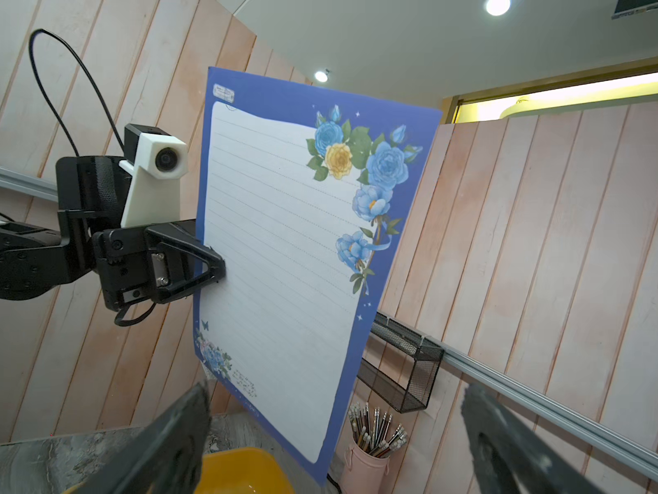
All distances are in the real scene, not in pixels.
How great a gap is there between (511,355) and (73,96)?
97.0 cm

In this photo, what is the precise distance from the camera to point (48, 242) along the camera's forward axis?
269 mm

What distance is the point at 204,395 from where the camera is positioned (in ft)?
0.29

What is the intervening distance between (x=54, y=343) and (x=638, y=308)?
1.08 metres

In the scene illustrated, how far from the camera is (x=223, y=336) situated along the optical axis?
242 millimetres

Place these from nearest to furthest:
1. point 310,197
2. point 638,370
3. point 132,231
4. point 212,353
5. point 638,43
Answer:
point 310,197 → point 132,231 → point 212,353 → point 638,370 → point 638,43

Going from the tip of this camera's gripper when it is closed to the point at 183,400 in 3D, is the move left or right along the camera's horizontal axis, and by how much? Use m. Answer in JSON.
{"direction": "left", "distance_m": 0.046}

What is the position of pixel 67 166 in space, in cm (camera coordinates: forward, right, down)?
(24.3, -22.4, -6.5)

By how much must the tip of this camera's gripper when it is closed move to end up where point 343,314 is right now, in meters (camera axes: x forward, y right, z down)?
(0.079, 0.005, -0.010)

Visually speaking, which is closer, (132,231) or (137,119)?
(132,231)

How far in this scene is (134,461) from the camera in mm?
64

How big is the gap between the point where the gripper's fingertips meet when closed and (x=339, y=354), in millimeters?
83

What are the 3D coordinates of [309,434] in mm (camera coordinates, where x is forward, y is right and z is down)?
(207, -14, 130)

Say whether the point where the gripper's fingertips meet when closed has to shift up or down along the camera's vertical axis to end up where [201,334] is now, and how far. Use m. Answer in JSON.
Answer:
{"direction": "down", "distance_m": 0.027}

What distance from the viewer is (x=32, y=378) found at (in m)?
0.56

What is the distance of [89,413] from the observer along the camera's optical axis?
621mm

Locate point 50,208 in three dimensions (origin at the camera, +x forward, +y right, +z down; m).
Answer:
(0.527, -0.516, -0.068)

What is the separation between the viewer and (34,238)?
266 mm

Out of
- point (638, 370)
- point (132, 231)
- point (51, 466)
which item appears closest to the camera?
point (132, 231)

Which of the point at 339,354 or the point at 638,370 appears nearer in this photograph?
the point at 339,354

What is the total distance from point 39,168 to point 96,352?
0.36 metres

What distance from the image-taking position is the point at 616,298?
47.2 cm

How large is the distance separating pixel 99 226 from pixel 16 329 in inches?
19.58

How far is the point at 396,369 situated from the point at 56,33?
0.95 metres

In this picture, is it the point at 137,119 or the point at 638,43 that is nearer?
the point at 137,119

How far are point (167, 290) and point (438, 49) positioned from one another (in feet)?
5.25

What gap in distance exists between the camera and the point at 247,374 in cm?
23.1
